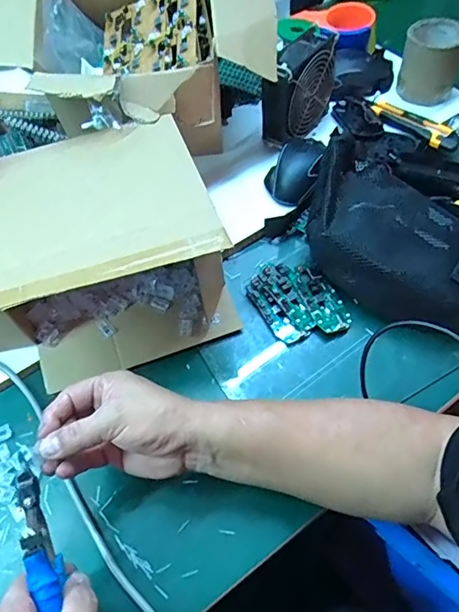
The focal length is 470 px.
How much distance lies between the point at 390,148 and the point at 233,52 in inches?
9.93

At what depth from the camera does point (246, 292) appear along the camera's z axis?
1.851ft

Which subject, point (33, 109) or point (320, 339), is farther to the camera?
point (33, 109)

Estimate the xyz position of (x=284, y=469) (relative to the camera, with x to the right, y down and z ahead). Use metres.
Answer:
(0.046, 0.137, 0.397)

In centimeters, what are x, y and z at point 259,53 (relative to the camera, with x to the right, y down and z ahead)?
(3.6, -30.5, 57.2)

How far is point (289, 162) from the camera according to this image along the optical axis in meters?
0.620

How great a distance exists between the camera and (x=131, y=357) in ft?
1.730

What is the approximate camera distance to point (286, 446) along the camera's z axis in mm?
394

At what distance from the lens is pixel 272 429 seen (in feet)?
1.297

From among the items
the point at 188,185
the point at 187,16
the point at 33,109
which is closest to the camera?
the point at 188,185

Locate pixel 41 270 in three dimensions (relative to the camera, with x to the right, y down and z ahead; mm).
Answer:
(-166, -32, 420)

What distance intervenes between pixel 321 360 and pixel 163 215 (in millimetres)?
227

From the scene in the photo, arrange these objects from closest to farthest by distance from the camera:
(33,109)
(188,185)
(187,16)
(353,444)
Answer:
(353,444)
(188,185)
(187,16)
(33,109)

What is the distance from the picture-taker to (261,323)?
1.782 feet

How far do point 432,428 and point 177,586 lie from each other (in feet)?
0.854

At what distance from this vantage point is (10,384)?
518 millimetres

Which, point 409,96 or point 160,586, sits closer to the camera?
point 160,586

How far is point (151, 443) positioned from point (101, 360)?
17.5 centimetres

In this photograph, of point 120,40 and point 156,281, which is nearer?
point 156,281

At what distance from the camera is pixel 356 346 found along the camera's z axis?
1.701 ft

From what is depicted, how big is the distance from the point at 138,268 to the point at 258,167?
32.0cm

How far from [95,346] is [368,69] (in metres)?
0.586

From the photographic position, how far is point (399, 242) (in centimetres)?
52.0
